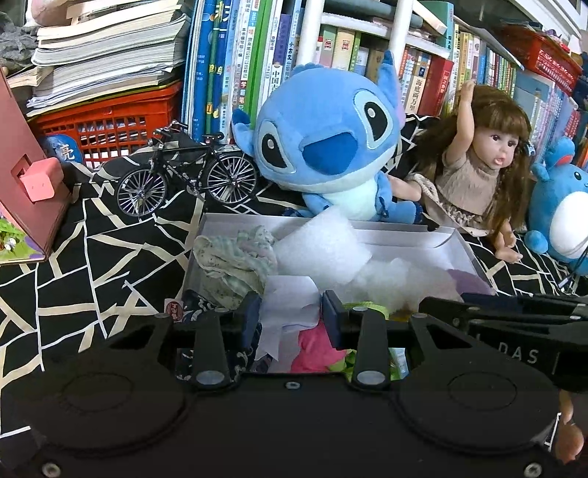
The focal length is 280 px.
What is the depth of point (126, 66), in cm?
21.3
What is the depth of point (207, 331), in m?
0.080
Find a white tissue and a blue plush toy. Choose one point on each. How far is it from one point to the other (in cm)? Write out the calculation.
White tissue: pixel (325, 251), depth ≈ 20.8 cm
Blue plush toy: pixel (323, 138), depth ≈ 21.3 cm
Offset across the image ≈ 9.0 cm
Depth offset = 21.3 - 20.8 = 0.5 cm
Total distance = √(offset across the image² + depth offset²) = √(9.0² + 0.5²) = 9.0 cm
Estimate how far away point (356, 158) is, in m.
0.233
